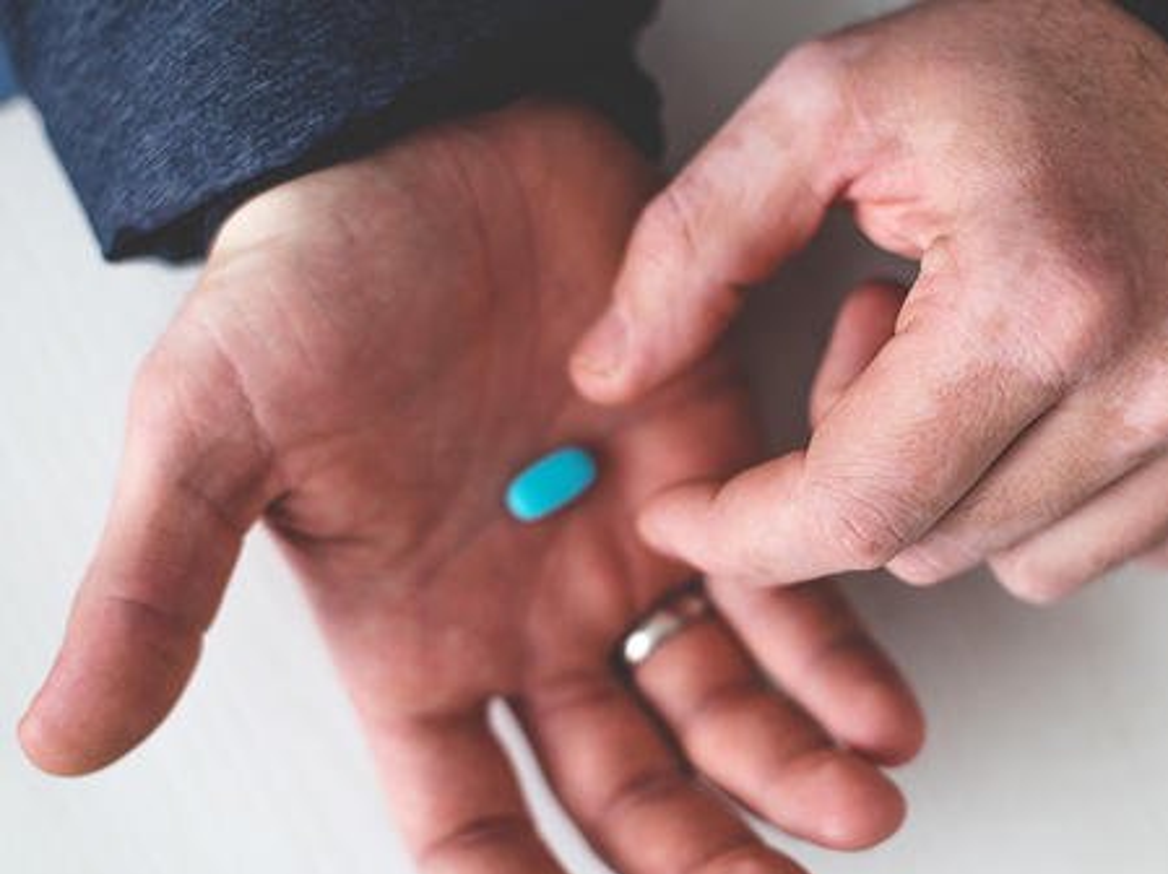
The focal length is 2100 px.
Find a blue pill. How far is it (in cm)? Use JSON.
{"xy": [552, 485], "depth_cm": 38.6}
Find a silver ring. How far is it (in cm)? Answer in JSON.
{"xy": [662, 625], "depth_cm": 39.2}
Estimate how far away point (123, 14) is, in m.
0.366
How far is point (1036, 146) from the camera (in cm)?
33.8
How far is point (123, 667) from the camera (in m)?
0.317
